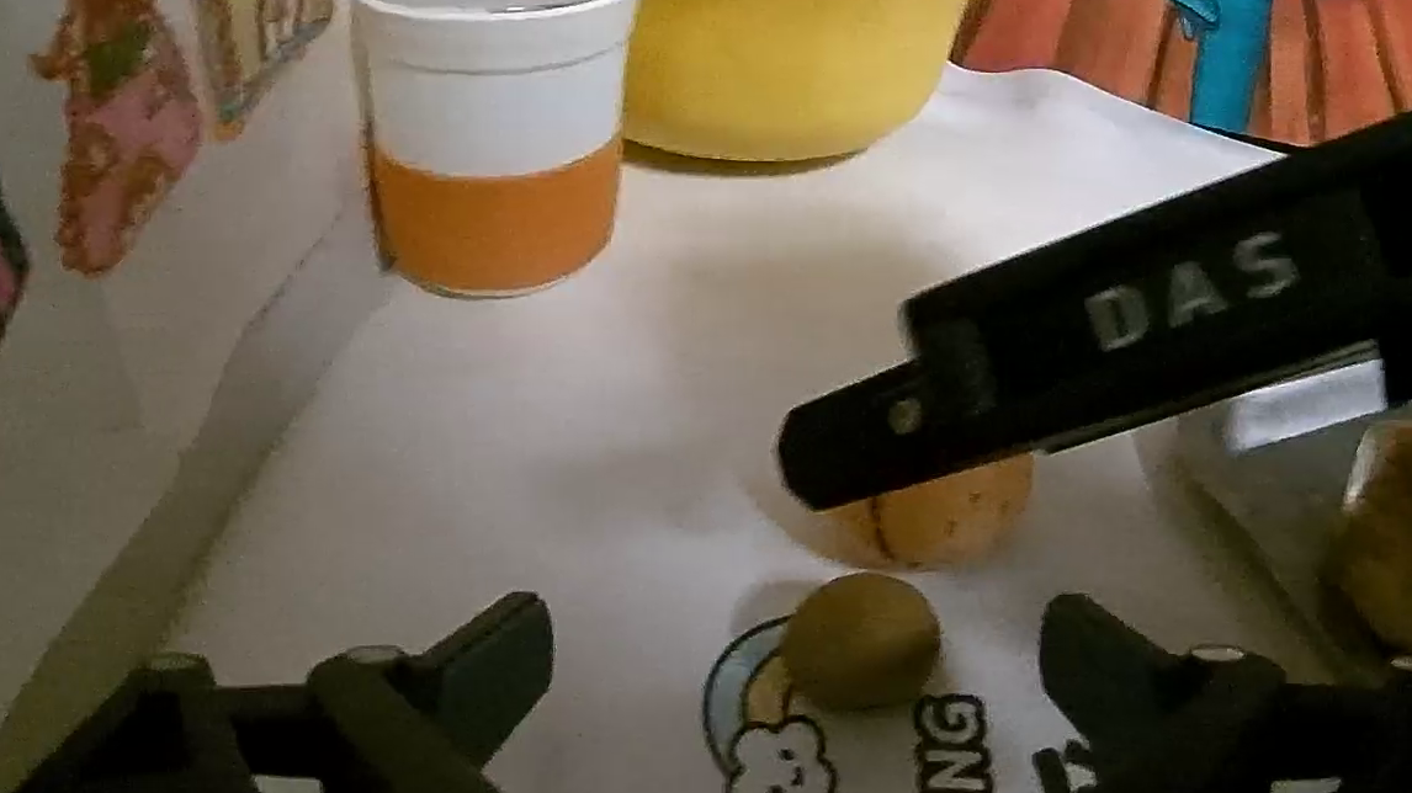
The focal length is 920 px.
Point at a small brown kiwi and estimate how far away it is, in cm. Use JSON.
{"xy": [860, 645], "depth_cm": 16.2}
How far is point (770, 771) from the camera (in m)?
0.16
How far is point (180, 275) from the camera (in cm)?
15.1
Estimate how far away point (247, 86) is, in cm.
17.0
